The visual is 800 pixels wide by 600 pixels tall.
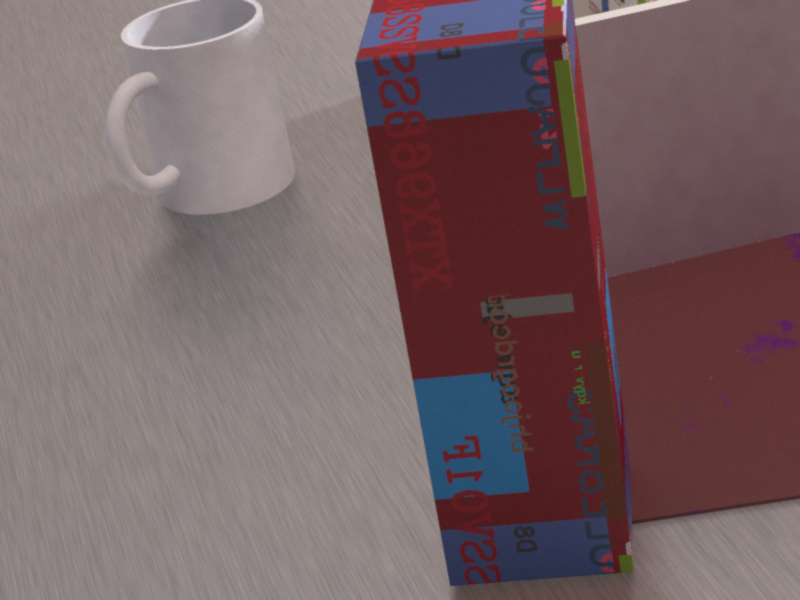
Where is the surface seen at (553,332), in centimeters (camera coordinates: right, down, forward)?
(5.0, 1.1, 62.6)

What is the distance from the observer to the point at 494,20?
1.963 ft

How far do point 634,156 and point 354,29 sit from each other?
1.347 feet

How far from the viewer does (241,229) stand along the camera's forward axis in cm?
97.6

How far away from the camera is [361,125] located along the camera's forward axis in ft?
3.52

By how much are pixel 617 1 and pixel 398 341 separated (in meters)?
0.27

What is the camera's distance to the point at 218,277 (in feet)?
3.06

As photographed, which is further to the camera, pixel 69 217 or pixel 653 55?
pixel 69 217

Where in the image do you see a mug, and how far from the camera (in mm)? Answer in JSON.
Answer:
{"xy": [202, 108], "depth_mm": 971}

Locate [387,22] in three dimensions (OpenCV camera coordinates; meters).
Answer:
(-0.004, -0.088, 0.613)

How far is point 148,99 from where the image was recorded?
38.60 inches

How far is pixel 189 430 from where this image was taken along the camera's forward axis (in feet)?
2.65

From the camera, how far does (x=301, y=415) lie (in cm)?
80.3

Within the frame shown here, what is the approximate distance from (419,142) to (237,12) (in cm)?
43.8

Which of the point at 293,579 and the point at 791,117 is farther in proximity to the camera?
the point at 791,117

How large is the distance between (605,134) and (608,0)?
0.741 feet

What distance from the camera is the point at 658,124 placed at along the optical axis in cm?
83.6

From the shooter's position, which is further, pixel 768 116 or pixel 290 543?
pixel 768 116
